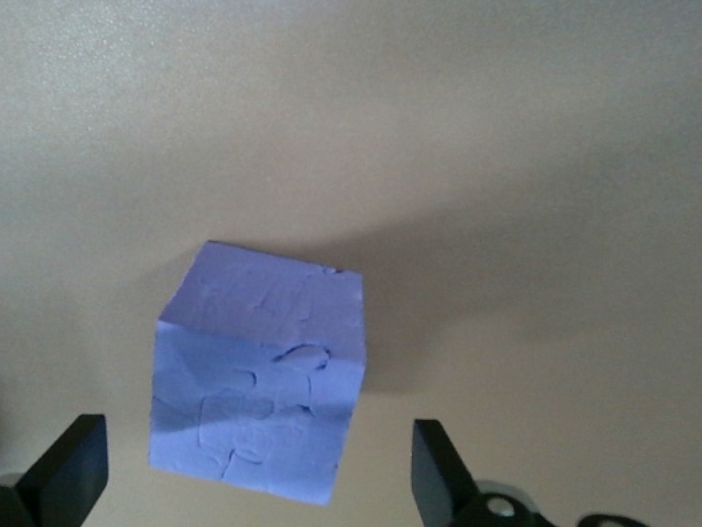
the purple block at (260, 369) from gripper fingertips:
3 cm
